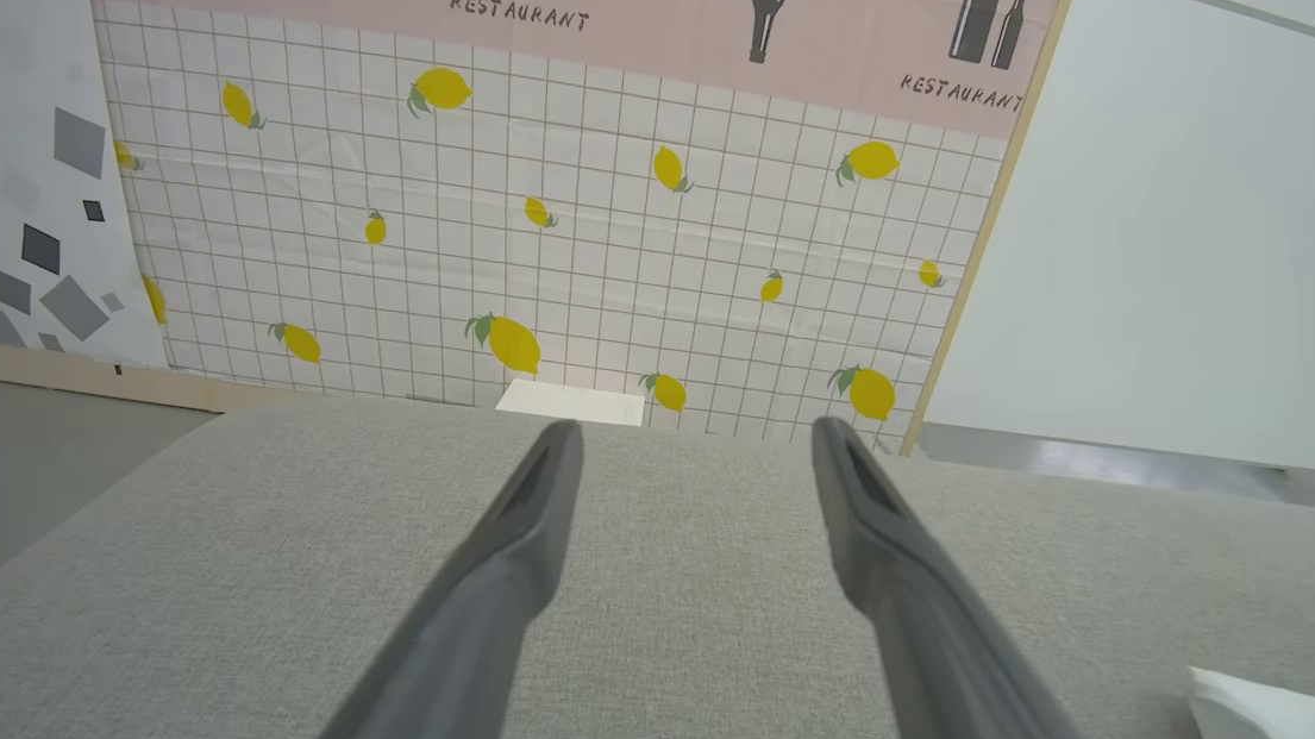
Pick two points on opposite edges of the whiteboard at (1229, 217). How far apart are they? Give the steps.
Actual size ≈ 75.3 cm
Opposite edges: (1158, 449), (1288, 29)
Apparent size = √((1288 − 1158)² + (449 − 29)²) = 440 px
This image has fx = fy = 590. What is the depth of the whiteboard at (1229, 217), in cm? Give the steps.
Depth = focal length × actual size / apparent size = 590 × 75.3 / 440 = 101.0 cm
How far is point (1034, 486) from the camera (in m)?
0.43
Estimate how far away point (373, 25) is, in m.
0.71
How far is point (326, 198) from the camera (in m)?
0.80
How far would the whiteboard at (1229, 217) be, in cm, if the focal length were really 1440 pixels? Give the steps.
Depth = focal length × actual size / apparent size = 1440 × 75.3 / 440 = 246.4 cm
